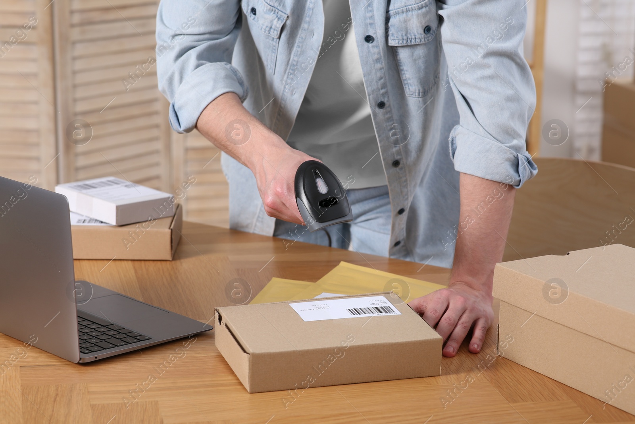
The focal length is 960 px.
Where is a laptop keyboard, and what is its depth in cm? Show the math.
Position in the image: (104, 336)
Edge pixels: (79, 334), (151, 339)
Size in pixels = √((151 − 79)² + (339 − 334)²) = 72 px
Physical size ≈ 10.7 cm
Depth = focal length × physical size / size in pixels = 960 × 10.7 / 72 = 142.7 cm
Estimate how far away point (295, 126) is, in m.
1.92
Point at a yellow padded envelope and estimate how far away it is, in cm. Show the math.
Position in the image: (345, 285)
Edge pixels: (249, 302), (444, 287)
Size in pixels = √((444 − 249)² + (302 − 287)²) = 196 px
Physical size ≈ 33.4 cm
Depth = focal length × physical size / size in pixels = 960 × 33.4 / 196 = 163.6 cm
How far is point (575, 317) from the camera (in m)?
1.31
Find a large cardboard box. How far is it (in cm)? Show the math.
Position in the image: (326, 342)
Edge pixels: (216, 344), (441, 340)
Size in pixels = √((441 − 216)² + (344 − 340)²) = 225 px
Physical size ≈ 31.1 cm
Depth = focal length × physical size / size in pixels = 960 × 31.1 / 225 = 132.7 cm
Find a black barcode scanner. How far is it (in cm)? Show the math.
Position in the image: (320, 196)
Edge pixels: (304, 162), (333, 224)
Size in pixels = √((333 − 304)² + (224 − 162)²) = 68 px
Physical size ≈ 10.2 cm
Depth = focal length × physical size / size in pixels = 960 × 10.2 / 68 = 144.0 cm
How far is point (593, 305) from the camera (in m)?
1.29
